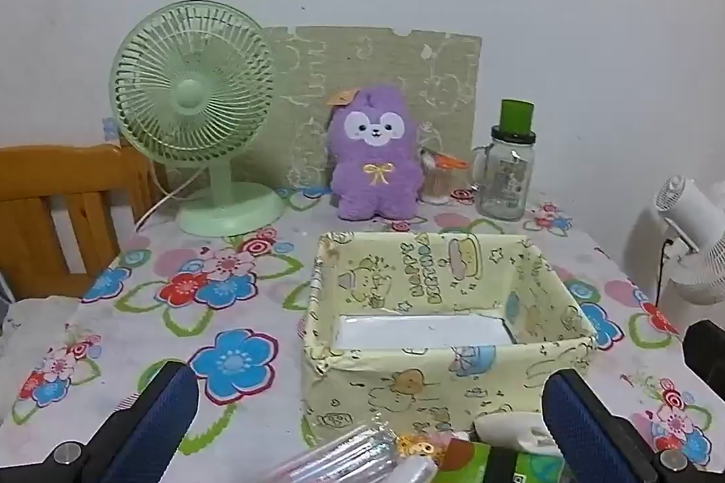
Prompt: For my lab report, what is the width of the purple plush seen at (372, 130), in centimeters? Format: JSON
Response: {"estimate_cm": 12.5}

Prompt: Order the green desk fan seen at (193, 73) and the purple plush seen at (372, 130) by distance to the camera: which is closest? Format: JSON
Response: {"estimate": "green desk fan"}

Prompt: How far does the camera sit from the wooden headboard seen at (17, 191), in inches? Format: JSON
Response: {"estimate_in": 24.7}

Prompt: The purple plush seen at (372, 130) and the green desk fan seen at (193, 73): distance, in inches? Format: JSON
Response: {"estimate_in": 11.0}

